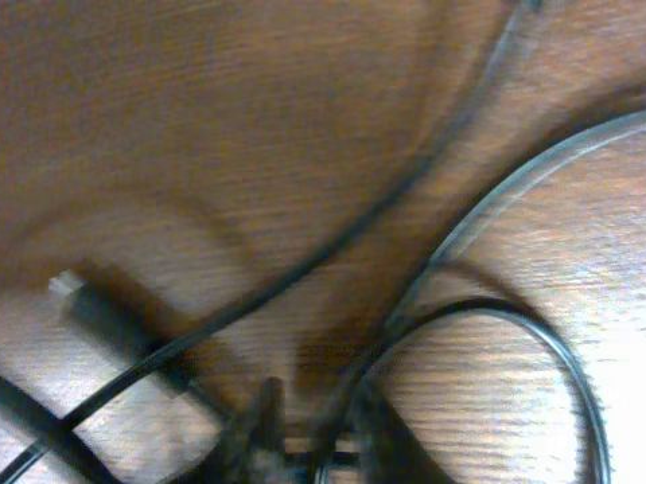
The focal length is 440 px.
depth reading for pixel (x=355, y=30): 0.083 m
range pixel (x=0, y=234) to pixel (x=39, y=75): 0.043 m
viewer distance to pixel (x=285, y=215): 0.094 m
pixel (x=621, y=332) depth: 0.082 m
closer to camera (pixel (x=438, y=205) vs pixel (x=0, y=234)): pixel (x=438, y=205)
Euclidean pixel (x=285, y=215)–pixel (x=621, y=332): 0.070 m
sensor-to-pixel (x=364, y=144) distance: 0.087 m
pixel (x=39, y=75) distance from lens: 0.102 m
